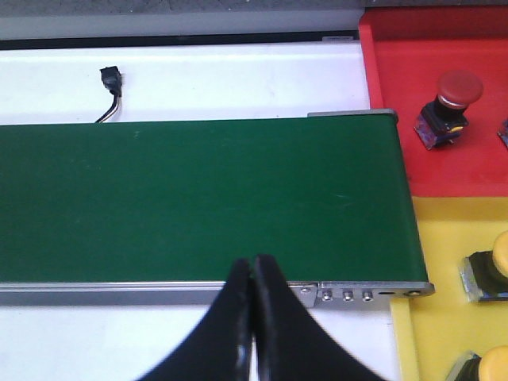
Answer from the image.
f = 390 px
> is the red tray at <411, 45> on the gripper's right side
Yes.
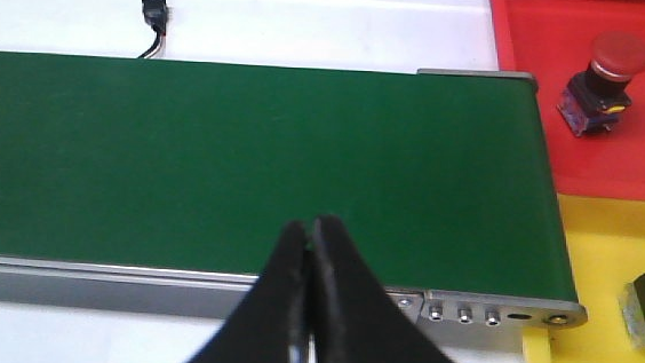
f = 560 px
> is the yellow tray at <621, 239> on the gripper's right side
Yes.
